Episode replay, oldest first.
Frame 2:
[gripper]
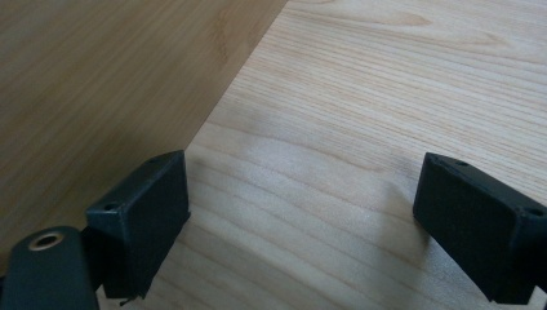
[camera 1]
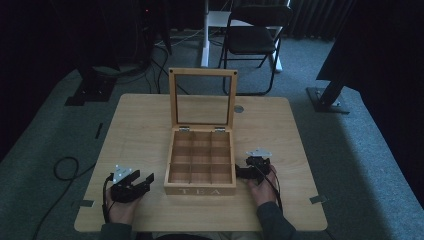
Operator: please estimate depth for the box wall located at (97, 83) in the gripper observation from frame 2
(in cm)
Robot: 6.5 cm.
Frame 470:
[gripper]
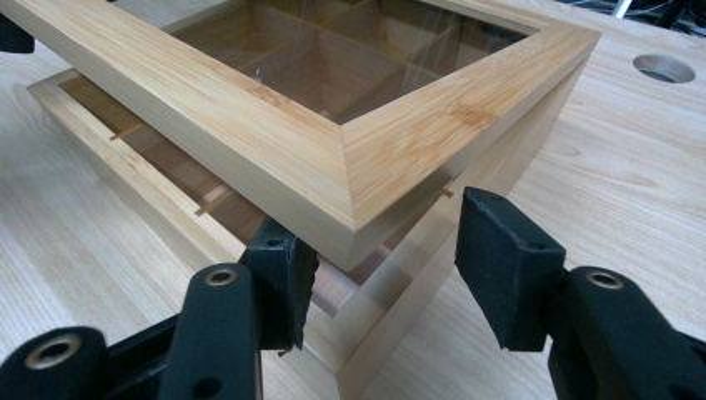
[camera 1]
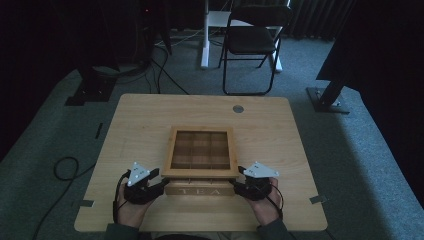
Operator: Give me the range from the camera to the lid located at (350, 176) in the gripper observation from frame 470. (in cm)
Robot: 8.0 cm.
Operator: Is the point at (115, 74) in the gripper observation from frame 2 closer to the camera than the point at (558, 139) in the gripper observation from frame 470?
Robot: Yes.
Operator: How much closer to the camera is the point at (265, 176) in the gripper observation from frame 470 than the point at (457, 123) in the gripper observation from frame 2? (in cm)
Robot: 3.8 cm.
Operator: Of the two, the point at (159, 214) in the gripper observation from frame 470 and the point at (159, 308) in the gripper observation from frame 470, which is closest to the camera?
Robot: The point at (159, 214) in the gripper observation from frame 470.
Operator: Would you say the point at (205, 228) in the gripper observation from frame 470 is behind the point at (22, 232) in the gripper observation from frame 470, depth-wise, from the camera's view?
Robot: No.
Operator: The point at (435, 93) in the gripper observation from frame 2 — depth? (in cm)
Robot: 12.4 cm.
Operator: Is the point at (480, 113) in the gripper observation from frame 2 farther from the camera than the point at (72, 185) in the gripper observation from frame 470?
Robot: No.
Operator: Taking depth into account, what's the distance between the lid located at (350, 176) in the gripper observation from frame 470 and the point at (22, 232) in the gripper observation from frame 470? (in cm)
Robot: 25.4 cm.
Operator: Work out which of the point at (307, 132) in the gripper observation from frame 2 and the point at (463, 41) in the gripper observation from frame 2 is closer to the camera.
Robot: The point at (307, 132) in the gripper observation from frame 2.
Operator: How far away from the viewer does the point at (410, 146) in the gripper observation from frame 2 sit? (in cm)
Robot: 11.2 cm.
